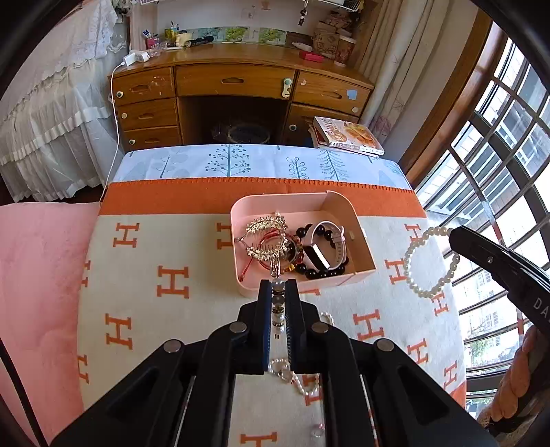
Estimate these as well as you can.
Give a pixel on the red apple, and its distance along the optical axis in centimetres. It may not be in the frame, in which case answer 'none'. none
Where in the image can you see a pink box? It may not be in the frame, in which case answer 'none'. (364,242)
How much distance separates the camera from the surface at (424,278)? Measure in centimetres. 31.0 centimeters
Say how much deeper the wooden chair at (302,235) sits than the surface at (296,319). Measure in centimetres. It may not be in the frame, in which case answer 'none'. none
